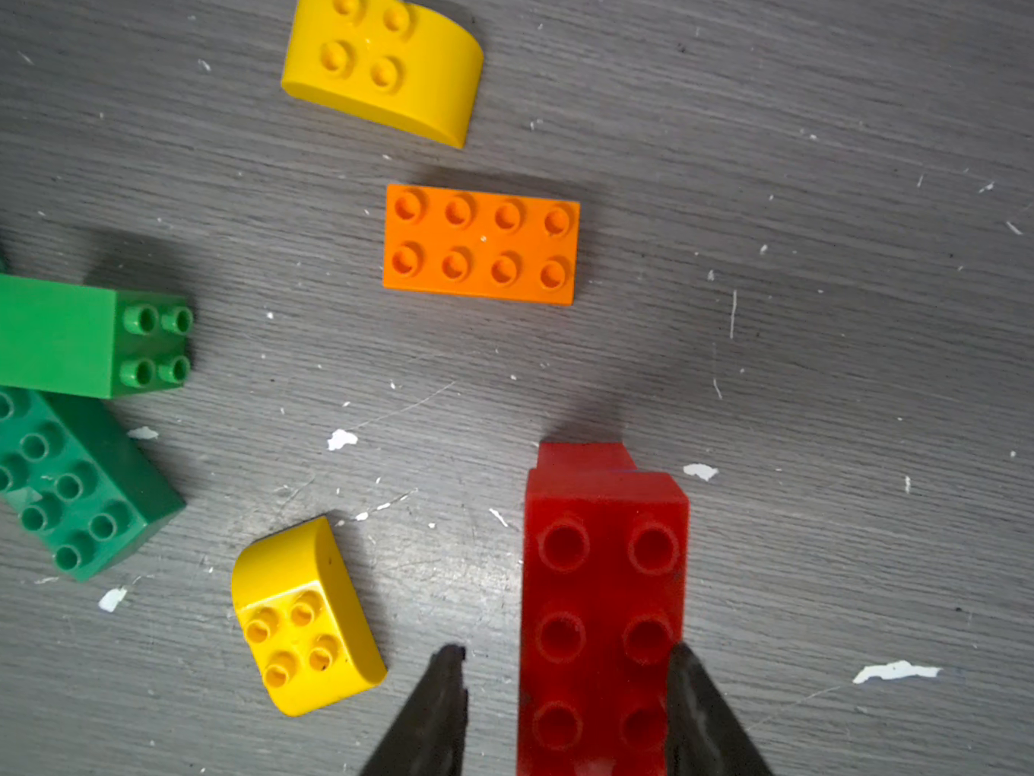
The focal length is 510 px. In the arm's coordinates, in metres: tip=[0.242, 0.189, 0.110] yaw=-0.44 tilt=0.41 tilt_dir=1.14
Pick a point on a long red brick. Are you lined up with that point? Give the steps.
Long red brick: pixel (604, 587)
Going straight down, the gripper lands at: (576, 669)
Offset right in the image ≈ 0.005 m
Offset up in the image ≈ 0.016 m
Image right, in the arm's axes = (cos(yaw), sin(yaw)) = (cos(-0.44), sin(-0.44)) = (0.905, -0.426)
Image up, in the arm's axes = (-sin(yaw), cos(yaw)) = (0.426, 0.905)
Move = offset right × image right + offset up × image up = 0.005 × (0.905, -0.426) + 0.016 × (0.426, 0.905) = (0.011, 0.012) m
Target = tip + move = (0.242, 0.189) + (0.011, 0.012) = (0.253, 0.201) m
Length of the move = √(0.011² + 0.012²) = 0.016 m
Lined up (within 0.02 m)? 0.016 < 0.02, so yes
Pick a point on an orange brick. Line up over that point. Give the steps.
Orange brick: pixel (482, 245)
Going straight down, the gripper lands at: (576, 669)
Offset right in the image ≈ -0.032 m
Offset up in the image ≈ 0.086 m
Image right, in the arm's axes = (cos(yaw), sin(yaw)) = (cos(-0.44), sin(-0.44)) = (0.905, -0.426)
Image up, in the arm's axes = (-sin(yaw), cos(yaw)) = (0.426, 0.905)
Move = offset right × image right + offset up × image up = -0.032 × (0.905, -0.426) + 0.086 × (0.426, 0.905) = (0.008, 0.091) m
Target = tip + move = (0.242, 0.189) + (0.008, 0.091) = (0.250, 0.280) m
Length of the move = √(0.008² + 0.091²) = 0.091 m
Lined up already (within 0.02 m)? 0.091 ≥ 0.02, so no
